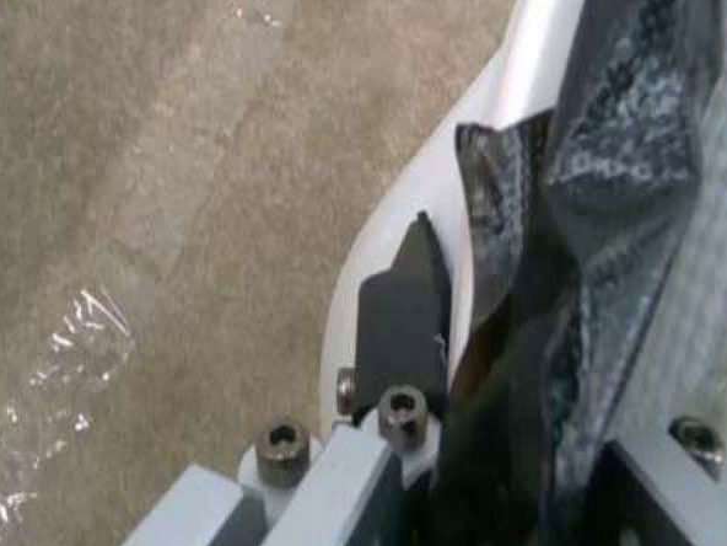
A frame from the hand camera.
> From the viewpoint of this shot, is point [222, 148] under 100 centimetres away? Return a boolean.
True
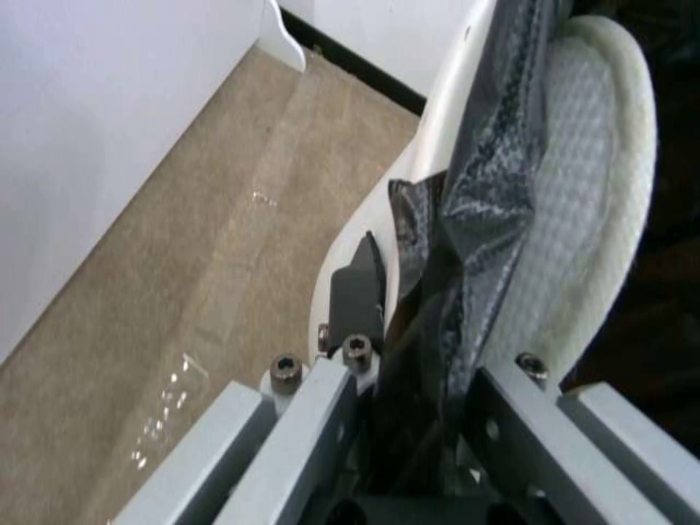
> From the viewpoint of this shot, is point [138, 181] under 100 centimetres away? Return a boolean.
True
